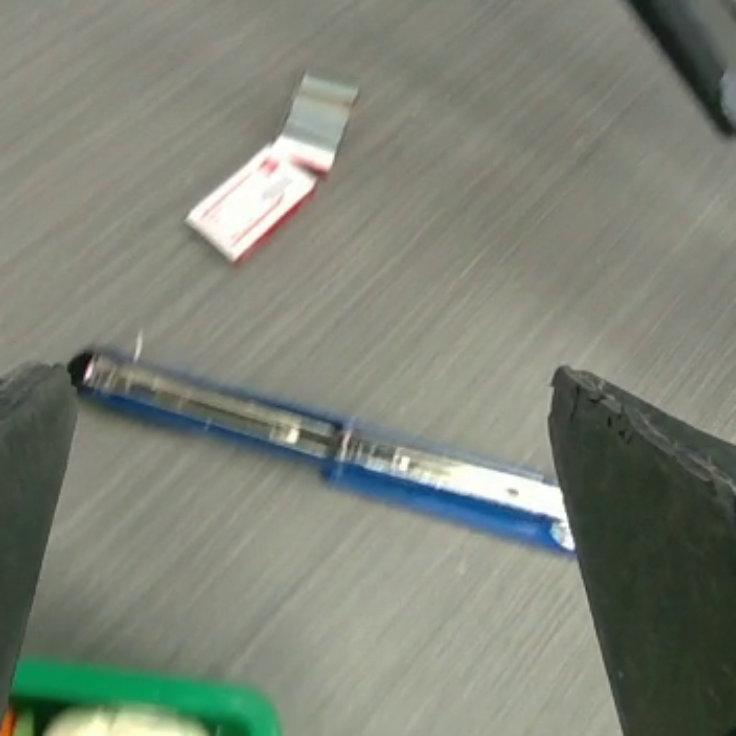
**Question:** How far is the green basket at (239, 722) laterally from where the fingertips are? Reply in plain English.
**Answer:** In the left-right direction, the green basket is displaced from the claw by 1.2in to the left.

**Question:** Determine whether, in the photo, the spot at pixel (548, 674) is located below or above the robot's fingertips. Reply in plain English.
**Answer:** The spot at pixel (548, 674) appears below the robot's fingertips in the photo.

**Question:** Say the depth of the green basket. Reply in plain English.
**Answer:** The green basket is at a depth of 12.7in.

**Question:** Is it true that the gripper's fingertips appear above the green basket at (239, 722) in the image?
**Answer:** Yep.

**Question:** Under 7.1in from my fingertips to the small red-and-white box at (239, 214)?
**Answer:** nope

